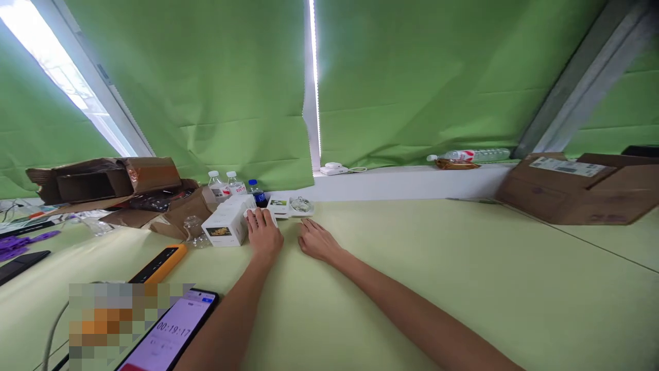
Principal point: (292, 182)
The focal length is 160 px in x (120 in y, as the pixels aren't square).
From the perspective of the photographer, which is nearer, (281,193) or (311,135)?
(311,135)

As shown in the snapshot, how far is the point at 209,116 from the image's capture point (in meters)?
0.54

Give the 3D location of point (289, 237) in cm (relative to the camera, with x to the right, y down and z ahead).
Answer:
(-0.9, 20.7, 45.4)

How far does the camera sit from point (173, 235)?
1.687 ft

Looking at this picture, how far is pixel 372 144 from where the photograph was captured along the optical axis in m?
0.60

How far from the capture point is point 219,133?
56.0 centimetres

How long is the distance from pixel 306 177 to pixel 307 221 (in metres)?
0.22

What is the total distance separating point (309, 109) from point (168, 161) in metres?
0.50

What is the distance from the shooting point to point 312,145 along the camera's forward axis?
59.2 cm

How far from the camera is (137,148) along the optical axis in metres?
0.71

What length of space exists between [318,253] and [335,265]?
48 mm

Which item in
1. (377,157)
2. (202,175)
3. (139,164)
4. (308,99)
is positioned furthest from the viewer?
(202,175)

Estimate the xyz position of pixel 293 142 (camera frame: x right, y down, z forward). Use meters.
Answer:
(0.002, -0.182, 0.564)

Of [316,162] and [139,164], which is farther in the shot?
[316,162]

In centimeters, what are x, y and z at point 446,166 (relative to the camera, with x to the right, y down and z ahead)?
(50.0, -6.6, 52.5)

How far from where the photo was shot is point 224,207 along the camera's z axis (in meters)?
0.50

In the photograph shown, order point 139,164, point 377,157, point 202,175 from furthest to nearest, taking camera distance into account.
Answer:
point 202,175 > point 377,157 > point 139,164

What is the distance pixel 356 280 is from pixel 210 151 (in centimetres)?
65.6

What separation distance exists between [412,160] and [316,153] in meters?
0.37

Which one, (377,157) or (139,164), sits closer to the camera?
(139,164)

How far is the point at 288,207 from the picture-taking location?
0.60 m

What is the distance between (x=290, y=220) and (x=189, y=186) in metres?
0.37

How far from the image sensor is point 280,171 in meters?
0.60
